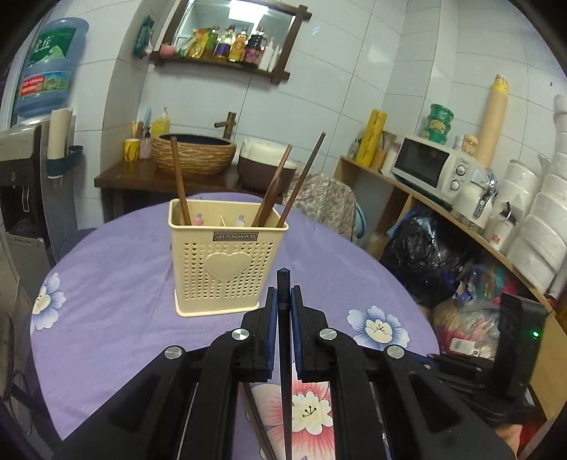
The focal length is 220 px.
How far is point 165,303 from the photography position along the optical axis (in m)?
0.284

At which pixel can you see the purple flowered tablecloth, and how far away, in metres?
[117,269], 0.296 metres

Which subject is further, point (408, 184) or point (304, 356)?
point (408, 184)

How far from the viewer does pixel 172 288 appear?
314 millimetres

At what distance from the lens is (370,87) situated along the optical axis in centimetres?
111.5

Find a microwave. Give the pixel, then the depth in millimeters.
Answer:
(425, 166), 841 millimeters

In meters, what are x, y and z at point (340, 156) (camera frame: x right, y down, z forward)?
(0.371, -0.539, 1.349)

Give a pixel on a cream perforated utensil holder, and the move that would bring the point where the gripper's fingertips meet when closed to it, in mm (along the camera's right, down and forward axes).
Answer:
(223, 262), offset (-72, -5, 123)

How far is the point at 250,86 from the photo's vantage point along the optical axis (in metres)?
0.967

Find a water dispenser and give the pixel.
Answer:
[21, 170]

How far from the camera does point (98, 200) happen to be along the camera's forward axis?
671 millimetres

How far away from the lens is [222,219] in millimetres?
290

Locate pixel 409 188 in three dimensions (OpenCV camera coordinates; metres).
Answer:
(0.579, -0.227, 0.869)

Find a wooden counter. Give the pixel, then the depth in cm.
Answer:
(130, 174), 67.4 cm

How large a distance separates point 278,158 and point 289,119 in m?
0.548

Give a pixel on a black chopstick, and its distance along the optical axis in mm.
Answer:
(284, 283), 117 mm

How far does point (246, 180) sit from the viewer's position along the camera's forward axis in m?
0.808

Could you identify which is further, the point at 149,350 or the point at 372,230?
the point at 372,230

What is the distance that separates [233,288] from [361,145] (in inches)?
47.36

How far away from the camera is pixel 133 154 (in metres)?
0.812

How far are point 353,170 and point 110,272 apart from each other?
145.8cm

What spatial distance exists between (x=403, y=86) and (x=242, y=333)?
1.586 m

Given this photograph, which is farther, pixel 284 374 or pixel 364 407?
pixel 284 374
